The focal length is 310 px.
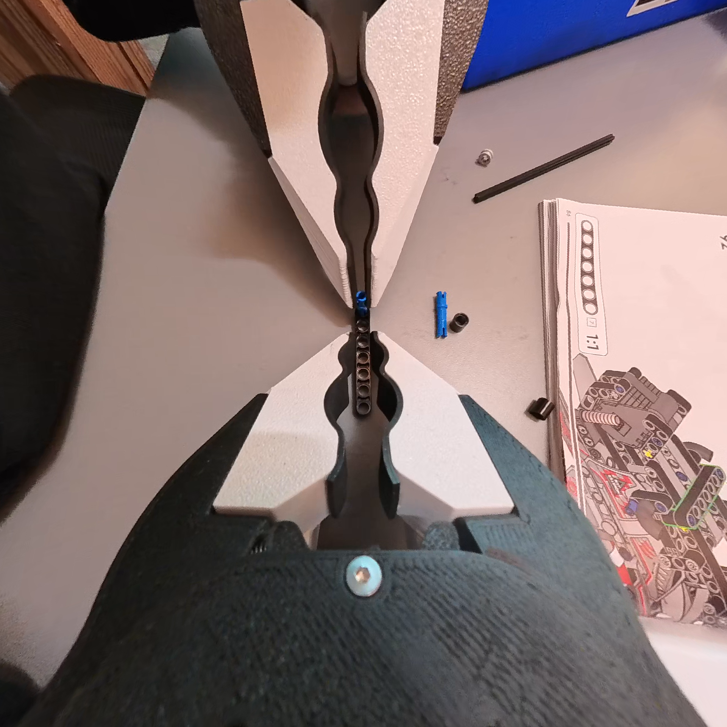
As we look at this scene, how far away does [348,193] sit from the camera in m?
0.180

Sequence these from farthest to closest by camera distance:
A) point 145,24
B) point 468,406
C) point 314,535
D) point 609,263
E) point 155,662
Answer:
1. point 145,24
2. point 609,263
3. point 314,535
4. point 468,406
5. point 155,662

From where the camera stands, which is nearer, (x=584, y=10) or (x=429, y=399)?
(x=429, y=399)

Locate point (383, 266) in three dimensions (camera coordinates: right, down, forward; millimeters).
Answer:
(8, -41, 130)

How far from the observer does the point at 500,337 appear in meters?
0.154

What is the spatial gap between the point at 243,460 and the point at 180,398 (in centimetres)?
9.8

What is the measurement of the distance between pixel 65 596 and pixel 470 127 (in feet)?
1.044

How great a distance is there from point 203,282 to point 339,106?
0.118 meters

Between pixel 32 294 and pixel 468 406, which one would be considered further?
pixel 32 294

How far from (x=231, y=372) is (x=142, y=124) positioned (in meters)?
0.183

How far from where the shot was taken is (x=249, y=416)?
8.6 centimetres

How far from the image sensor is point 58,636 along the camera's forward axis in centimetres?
12.3

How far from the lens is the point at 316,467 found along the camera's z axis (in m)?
0.072

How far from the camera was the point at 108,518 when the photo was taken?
13.5cm

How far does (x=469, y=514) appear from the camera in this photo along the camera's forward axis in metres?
0.063

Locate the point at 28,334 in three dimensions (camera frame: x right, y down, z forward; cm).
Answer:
(-15.0, -1.3, 13.6)

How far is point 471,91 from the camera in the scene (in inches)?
7.88
